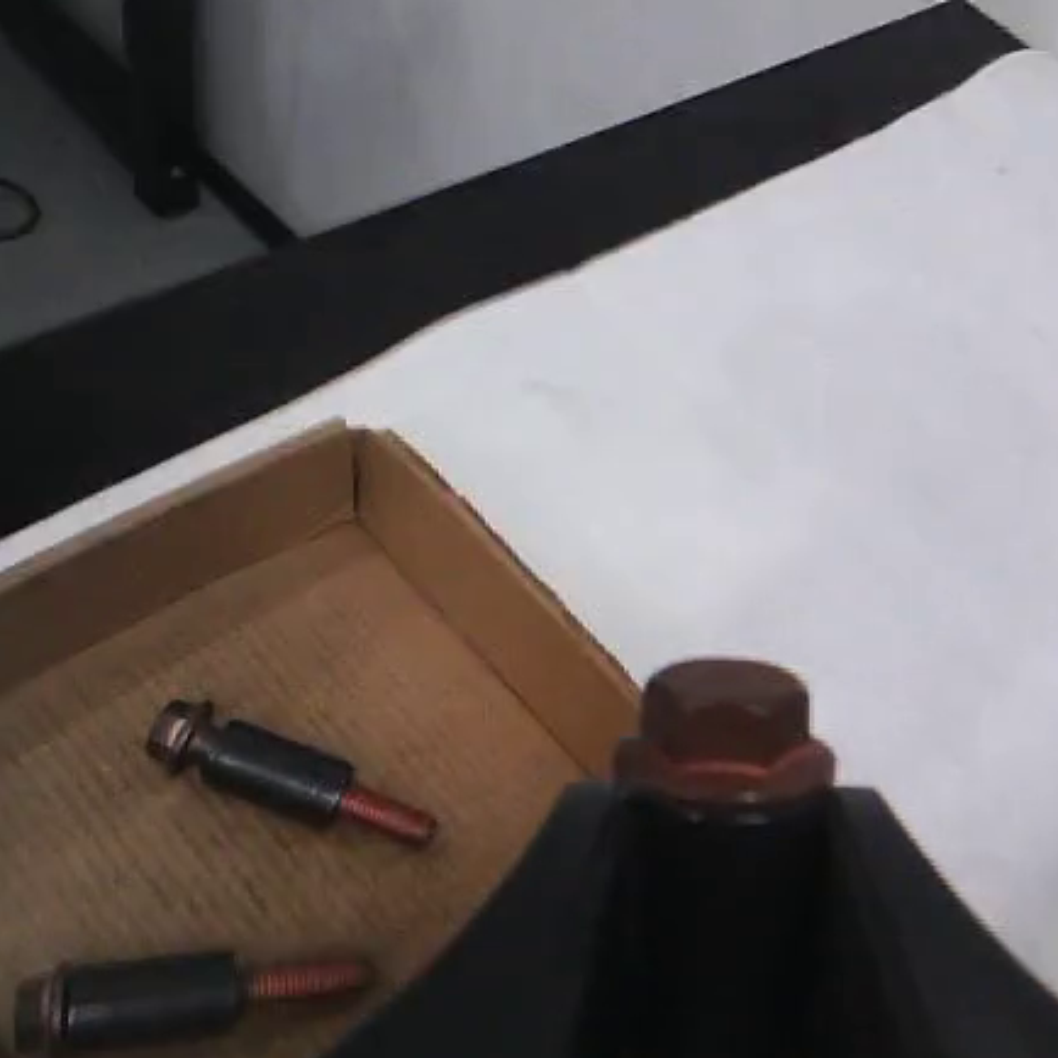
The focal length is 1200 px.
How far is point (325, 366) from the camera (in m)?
0.40
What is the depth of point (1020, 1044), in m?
0.07
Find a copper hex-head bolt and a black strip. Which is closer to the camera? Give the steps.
Copper hex-head bolt: pixel (244, 761), depth ≈ 29.8 cm
Black strip: pixel (49, 420), depth ≈ 35.7 cm
Comparison: 29.8 < 35.7
Closer to the camera: copper hex-head bolt
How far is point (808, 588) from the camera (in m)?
0.40
